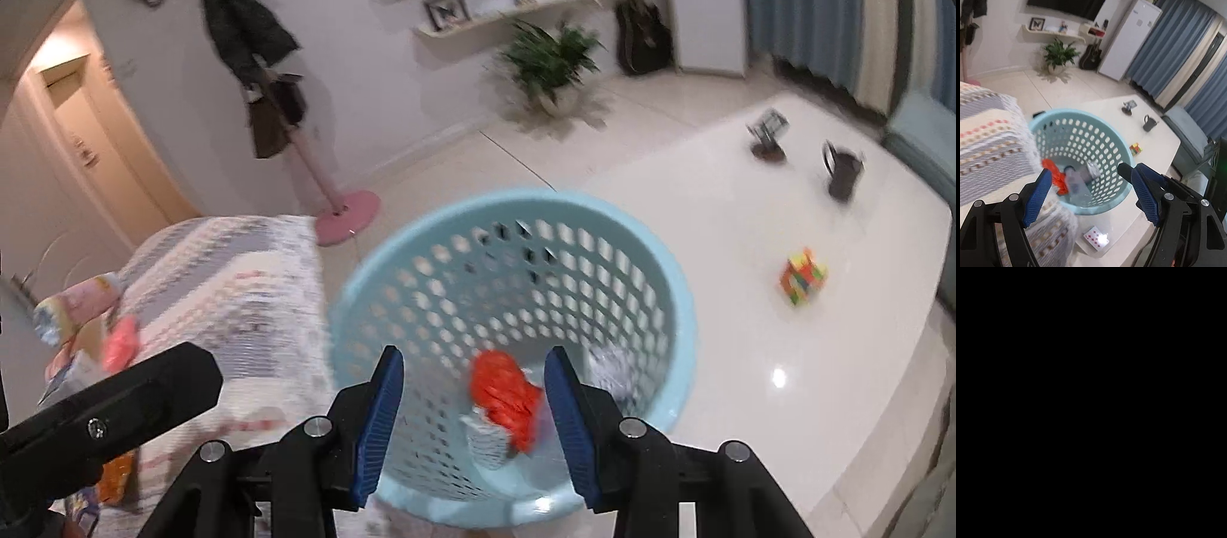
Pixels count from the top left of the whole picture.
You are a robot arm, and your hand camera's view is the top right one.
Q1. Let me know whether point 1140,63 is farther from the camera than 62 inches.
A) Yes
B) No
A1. A

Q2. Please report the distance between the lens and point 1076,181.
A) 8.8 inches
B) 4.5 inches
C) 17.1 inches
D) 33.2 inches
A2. C

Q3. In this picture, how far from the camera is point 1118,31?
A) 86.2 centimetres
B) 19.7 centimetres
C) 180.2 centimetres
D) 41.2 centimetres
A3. C

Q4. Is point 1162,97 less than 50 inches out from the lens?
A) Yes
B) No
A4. B

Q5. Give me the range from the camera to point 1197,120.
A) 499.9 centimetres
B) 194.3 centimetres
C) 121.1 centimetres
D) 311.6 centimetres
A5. B

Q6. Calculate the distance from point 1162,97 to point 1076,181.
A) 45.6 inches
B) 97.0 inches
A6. B

